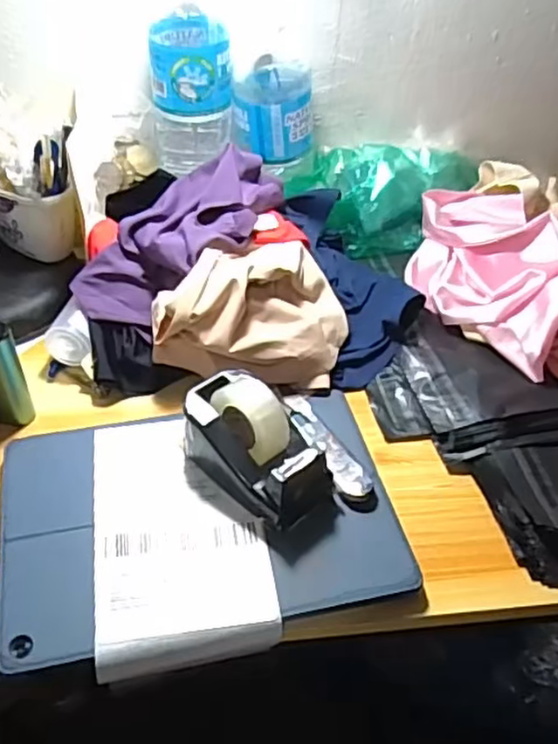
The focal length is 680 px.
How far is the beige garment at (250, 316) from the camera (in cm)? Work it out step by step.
Edges: (150, 315), (346, 315)
Physical span ≈ 14.4 cm
Span in the image = 346 − 150 = 196 px
Distance from the camera = focal length × physical span / span in the image = 680 × 14.4 / 196 = 50.0 cm
